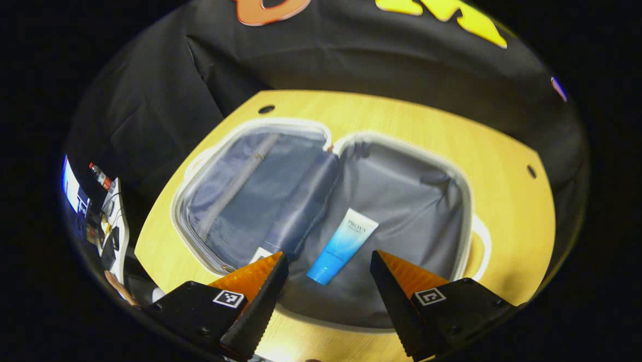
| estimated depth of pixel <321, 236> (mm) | 211 |
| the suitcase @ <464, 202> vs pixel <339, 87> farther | pixel <339, 87> |
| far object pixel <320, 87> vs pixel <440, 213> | pixel <320, 87> |
